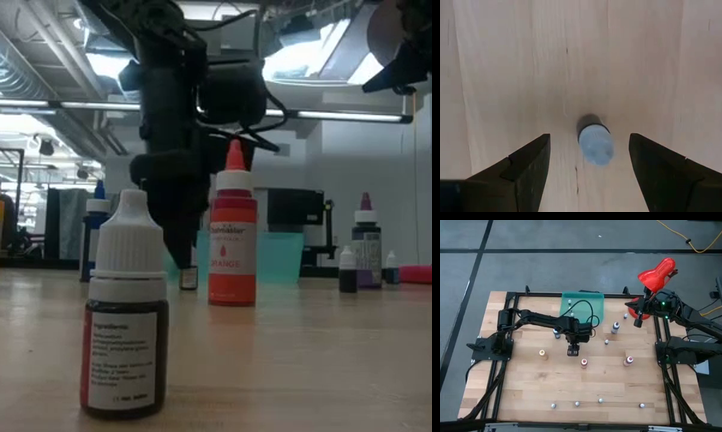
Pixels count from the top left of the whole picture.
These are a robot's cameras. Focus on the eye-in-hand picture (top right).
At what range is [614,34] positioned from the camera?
0.410 feet

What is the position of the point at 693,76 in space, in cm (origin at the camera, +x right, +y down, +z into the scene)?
(7.7, -2.0, 13.2)

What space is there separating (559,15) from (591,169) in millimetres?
108

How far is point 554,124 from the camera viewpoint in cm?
13.3

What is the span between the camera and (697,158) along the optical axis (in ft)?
0.466

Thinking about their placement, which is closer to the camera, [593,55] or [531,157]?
[531,157]

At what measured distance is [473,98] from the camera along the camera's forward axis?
0.127 m

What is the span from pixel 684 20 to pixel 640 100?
5.9 cm

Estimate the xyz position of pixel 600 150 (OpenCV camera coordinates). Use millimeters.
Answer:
(10, 23, 96)

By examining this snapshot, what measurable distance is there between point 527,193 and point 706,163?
136 mm

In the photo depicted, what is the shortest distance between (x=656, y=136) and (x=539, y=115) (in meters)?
0.084

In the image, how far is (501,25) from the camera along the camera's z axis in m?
0.121

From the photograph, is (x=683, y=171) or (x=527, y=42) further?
(x=527, y=42)

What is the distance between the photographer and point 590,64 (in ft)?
0.417

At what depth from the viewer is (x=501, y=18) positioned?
12.0 cm

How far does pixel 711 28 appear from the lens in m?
0.127

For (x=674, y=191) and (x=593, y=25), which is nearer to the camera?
(x=674, y=191)
